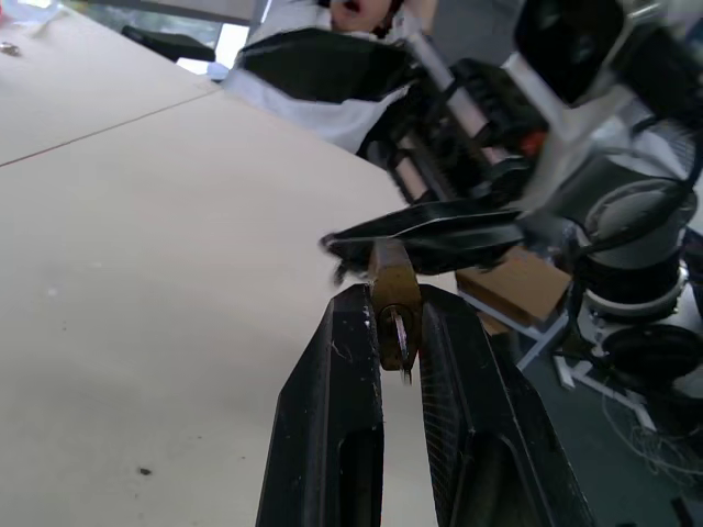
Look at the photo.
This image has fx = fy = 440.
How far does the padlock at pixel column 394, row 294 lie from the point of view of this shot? around 9.2 cm
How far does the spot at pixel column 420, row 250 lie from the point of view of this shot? around 13.6 cm
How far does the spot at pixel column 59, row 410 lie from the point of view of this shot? around 18.3 cm
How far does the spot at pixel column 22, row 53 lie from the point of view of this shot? around 42.3 cm
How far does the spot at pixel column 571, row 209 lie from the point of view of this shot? around 23.4 cm
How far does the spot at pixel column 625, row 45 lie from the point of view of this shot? around 12.7 cm
